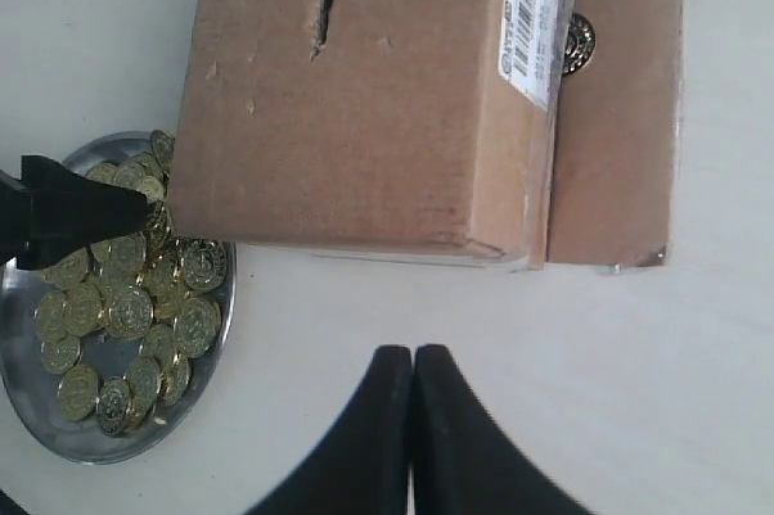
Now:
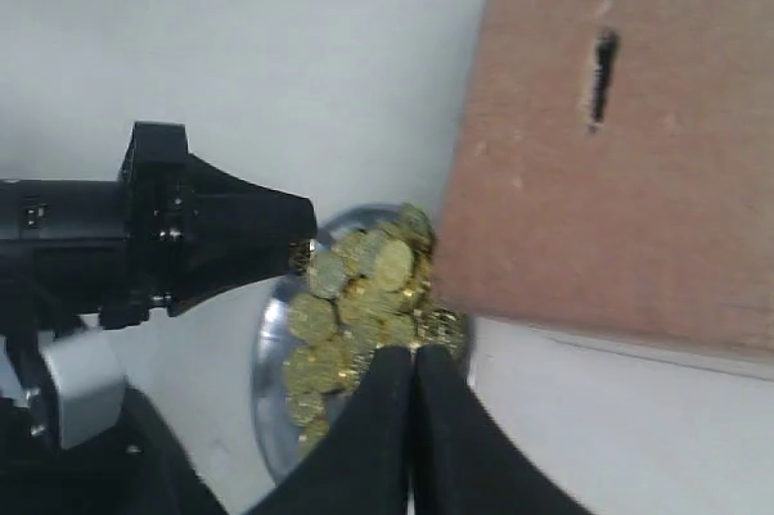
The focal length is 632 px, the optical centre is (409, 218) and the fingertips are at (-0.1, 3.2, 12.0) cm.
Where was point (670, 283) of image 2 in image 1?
[381, 194]
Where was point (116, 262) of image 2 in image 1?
out of view
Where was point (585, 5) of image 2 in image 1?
out of view
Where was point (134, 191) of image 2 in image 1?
out of view
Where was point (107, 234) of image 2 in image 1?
out of view
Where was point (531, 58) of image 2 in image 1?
out of view
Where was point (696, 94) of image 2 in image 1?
[405, 16]
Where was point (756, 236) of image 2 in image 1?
[447, 147]
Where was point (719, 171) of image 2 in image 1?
[422, 90]
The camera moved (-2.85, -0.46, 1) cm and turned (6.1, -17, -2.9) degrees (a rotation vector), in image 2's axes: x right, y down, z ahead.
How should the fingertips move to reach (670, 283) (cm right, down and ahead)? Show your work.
In image 1: (381, 194)
Lens distortion: small
Corrected for the turn = (381, 194) rotated by (-6.1, 17, 2.9) degrees = (572, 266)
Shift in x = 572 − 670 = -98 px
Pixels from centre = 572 − 409 = 163 px
Depth = (focal length × move right − pixels from centre × move ahead) / shift = (632 × (-2.85) − 163 × 1) / (-98) = (-1801.2 − 163) / (-98) = -1964.2 / (-98) = 20.0 cm
Right of the camera = (x − centre x) × depth / focal length = (670 − 409) × 20.0 / 632 = 8.3 cm
Down from the camera = (y − centre y) × depth / focal length = (283 − 218) × 20.0 / 632 = 2.1 cm
From the fingertips = (right, down, depth) − fingertips = (8.3, 2.1, 20.0) − (-0.1, 3.2, 12.0) = (8.4, -1.1, 8.0) cm
Is that point where the fingertips would close? no
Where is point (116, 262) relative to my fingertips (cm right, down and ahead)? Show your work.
In image 1: out of view, so can't triangulate
Depth by eye ≈ 27.7 cm
Right of the camera = (x − centre x) × depth / focal length = (116 − 409) × 27.7 / 632 = -12.8 cm
Down from the camera = (y − centre y) × depth / focal length = (262 − 218) × 27.7 / 632 = 1.9 cm
From the fingertips = (right, down, depth) − fingertips = (-12.8, 1.9, 27.7) − (-0.1, 3.2, 12.0) = (-12.7, -1.3, 15.7) cm
Is that point where the fingertips would close? no
